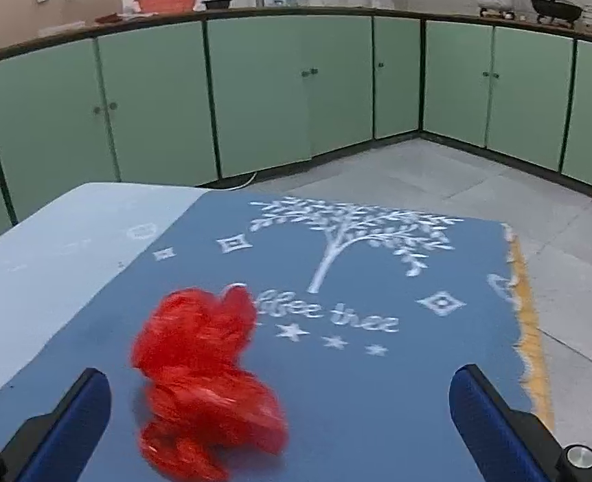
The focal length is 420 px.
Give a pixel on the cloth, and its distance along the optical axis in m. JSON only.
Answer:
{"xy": [383, 469], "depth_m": 0.184}

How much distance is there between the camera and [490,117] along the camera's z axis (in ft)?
6.851

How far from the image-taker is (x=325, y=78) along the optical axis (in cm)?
193.3

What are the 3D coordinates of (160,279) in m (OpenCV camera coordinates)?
(-0.113, 0.032, 0.339)

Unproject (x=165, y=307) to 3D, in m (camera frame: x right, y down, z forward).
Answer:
(-0.066, 0.034, 0.207)

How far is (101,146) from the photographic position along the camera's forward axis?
1.439 m

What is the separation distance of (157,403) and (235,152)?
169.2cm

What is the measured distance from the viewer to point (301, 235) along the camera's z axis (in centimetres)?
39.2

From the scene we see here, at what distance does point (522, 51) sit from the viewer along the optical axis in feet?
5.822

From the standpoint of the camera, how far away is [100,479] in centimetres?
17.5

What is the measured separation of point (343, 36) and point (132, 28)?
103.5 cm

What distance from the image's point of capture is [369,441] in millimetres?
200

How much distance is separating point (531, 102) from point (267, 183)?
1415 millimetres

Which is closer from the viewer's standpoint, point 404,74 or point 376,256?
point 376,256

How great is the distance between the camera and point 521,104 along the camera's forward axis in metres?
1.895

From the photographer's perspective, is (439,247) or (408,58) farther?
(408,58)

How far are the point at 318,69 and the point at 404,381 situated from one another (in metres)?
1.881

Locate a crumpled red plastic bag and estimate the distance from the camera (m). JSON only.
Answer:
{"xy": [208, 386], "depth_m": 0.183}

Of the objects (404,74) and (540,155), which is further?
(404,74)
